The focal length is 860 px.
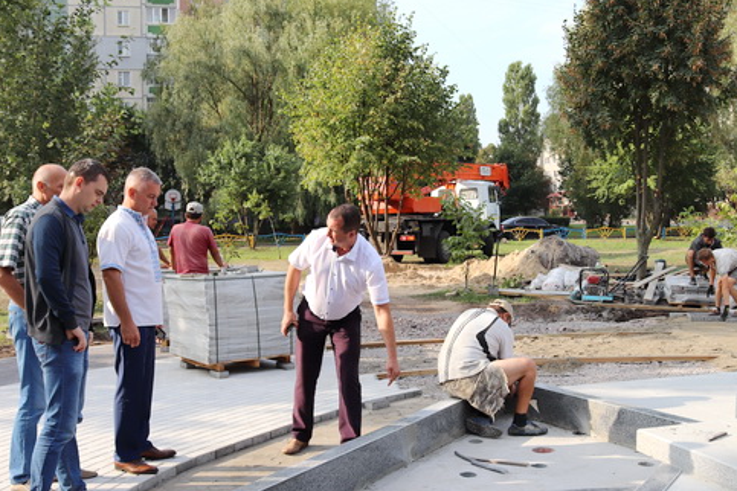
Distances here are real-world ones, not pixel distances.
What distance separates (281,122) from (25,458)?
118 ft

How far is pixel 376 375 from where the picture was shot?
355 inches

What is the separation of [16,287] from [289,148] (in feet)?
118

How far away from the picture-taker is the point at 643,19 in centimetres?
1719

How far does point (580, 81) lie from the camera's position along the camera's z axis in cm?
1824

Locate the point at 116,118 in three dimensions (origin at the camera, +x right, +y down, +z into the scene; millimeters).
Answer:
(-4638, -2346, 15799)

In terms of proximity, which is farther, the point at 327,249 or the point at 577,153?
the point at 577,153

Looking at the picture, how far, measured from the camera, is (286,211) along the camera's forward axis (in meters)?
40.0

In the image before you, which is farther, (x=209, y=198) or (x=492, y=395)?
(x=209, y=198)

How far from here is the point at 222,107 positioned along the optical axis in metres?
40.5

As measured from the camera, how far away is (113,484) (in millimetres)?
5192

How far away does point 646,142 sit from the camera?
61.2 ft

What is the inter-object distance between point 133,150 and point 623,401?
143ft

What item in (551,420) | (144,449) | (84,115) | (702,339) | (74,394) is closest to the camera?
(74,394)

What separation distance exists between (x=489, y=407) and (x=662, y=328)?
718 centimetres

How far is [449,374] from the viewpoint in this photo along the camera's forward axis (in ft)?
21.7

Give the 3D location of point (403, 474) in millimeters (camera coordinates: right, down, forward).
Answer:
(232, 1521, 5683)

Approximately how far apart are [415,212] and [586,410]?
22.8 metres

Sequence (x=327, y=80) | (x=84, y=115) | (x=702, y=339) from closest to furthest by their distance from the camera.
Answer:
(x=702, y=339), (x=84, y=115), (x=327, y=80)

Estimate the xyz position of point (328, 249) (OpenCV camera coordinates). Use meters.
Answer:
(-0.27, 0.03, 5.75)

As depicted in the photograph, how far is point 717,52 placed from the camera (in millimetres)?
17134

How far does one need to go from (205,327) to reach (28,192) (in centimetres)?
759

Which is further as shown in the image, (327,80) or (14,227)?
(327,80)
